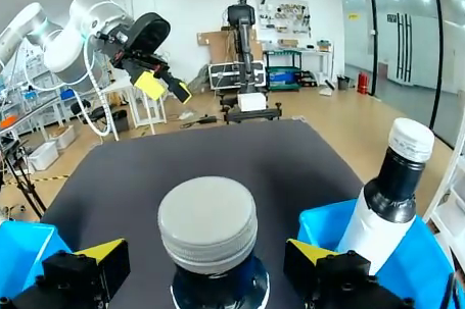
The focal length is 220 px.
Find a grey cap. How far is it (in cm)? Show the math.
Location: (205, 215)
Edge pixels: (158, 225), (257, 225)
Span in the image = 257 - 158 = 99 px
Real span ≈ 3.7 cm
Distance from the camera = focal length · real span / span in the image = 220 · 3.7 / 99 = 8.2 cm
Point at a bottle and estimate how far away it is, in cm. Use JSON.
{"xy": [383, 215], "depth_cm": 13.3}
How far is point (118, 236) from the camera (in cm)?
31.8
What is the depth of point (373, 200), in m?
0.144
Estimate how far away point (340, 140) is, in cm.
197.5
